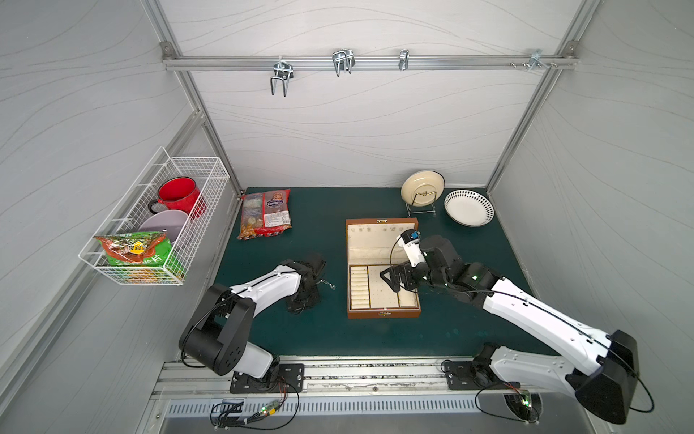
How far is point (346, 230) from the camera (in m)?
0.860
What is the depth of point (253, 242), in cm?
106.9
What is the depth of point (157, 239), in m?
0.545
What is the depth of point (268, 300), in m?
0.537
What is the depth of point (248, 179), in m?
1.226
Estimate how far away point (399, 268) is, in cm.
67.3
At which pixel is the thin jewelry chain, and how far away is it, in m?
(334, 287), 0.931 m
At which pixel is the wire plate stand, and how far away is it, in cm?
(432, 212), 112.3 cm
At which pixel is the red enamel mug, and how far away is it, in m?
(181, 192), 0.666 m
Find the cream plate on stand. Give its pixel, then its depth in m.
(421, 188), 1.030 m
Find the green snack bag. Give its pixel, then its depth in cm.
(149, 249), 54.2 cm
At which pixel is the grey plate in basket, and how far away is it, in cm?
(175, 218), 64.7 cm
